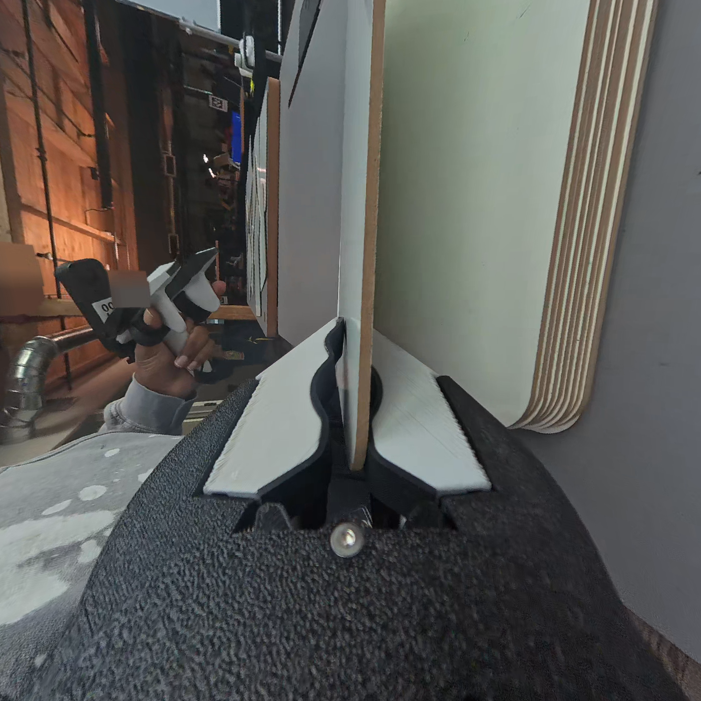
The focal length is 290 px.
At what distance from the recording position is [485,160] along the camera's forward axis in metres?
0.126

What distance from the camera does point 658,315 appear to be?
104mm

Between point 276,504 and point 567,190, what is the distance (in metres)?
0.132

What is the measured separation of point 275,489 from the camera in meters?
0.064

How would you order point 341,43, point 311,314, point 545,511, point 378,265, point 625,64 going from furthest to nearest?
point 311,314 → point 341,43 → point 378,265 → point 625,64 → point 545,511

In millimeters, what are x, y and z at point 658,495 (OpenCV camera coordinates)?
(110, 52, 105)

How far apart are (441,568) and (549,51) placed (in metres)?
0.158

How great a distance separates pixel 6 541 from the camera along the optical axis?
19.2 cm

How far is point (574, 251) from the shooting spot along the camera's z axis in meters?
0.108

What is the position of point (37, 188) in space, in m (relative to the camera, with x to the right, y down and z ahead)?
(-4.483, -2.321, 4.207)

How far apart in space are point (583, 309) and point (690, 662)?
127mm

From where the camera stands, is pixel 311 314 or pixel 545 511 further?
pixel 311 314

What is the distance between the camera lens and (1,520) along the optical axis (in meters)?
0.208

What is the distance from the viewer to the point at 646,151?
0.350 ft

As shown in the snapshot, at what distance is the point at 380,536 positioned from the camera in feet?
0.171

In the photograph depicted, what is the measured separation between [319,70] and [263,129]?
21.68 inches

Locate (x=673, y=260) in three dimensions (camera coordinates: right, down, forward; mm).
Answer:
(111, -31, 101)

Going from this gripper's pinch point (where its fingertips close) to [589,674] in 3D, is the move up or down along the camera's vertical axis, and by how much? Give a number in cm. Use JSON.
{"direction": "down", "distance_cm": 5.7}

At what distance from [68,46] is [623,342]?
856.8cm

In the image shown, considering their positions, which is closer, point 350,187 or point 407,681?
point 407,681

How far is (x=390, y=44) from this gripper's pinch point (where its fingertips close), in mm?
201

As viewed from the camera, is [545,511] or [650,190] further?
[650,190]

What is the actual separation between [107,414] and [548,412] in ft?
1.563

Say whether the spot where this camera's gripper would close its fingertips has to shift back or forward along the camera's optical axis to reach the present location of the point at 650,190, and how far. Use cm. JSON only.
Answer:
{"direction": "back", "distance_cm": 4.7}

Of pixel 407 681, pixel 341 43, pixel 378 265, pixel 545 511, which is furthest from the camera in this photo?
pixel 341 43

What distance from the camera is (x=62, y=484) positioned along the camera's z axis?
0.816 ft

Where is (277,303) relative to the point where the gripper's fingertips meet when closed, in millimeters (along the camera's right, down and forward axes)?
(-243, -142, 829)
